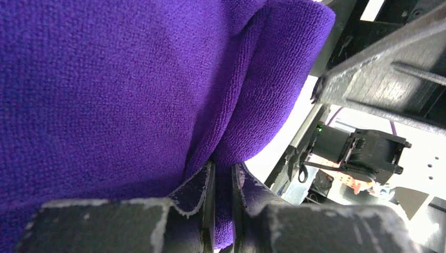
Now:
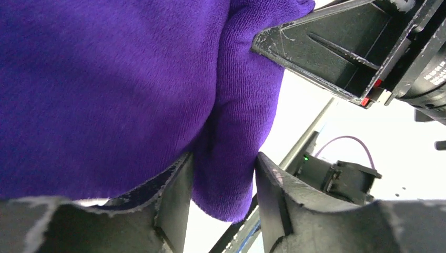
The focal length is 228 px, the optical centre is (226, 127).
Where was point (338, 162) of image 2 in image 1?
[357, 130]
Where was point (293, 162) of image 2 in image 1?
[305, 135]
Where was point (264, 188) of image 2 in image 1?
on the gripper
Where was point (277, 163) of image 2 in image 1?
[288, 142]
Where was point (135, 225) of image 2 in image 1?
on the gripper
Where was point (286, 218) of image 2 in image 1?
on the gripper
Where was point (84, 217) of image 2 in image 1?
on the gripper
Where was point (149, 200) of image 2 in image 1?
on the gripper
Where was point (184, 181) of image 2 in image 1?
on the gripper
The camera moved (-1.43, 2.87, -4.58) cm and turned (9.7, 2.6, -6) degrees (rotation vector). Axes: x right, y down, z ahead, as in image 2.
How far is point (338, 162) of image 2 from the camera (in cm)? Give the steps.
Match in image 1: (357, 130)
Lens distortion: small
Corrected for the turn = (357, 130) rotated by (-9.7, -2.6, 6) degrees = (343, 182)
Disparity in y = 182 - 162 = 20 px
Pixels from centre = 182 - 127 = 55 px
Depth = (focal length * move down - pixels from centre * move ahead) / disparity = (228 * 2.87 - 55 * (-4.58)) / 20 = (654.36 - (-251.9)) / 20 = 906.26 / 20 = 45.3 cm
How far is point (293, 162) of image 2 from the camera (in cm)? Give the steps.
Match in image 1: (305, 135)
Lens distortion: small
Corrected for the turn = (305, 135) rotated by (-9.7, -2.6, 6) degrees = (292, 182)
Disparity in y = 182 - 162 = 20 px
Pixels from centre = 182 - 127 = 55 px
Depth = (focal length * move down - pixels from centre * move ahead) / disparity = (228 * 2.87 - 55 * (-4.58)) / 20 = (654.36 - (-251.9)) / 20 = 906.26 / 20 = 45.3 cm
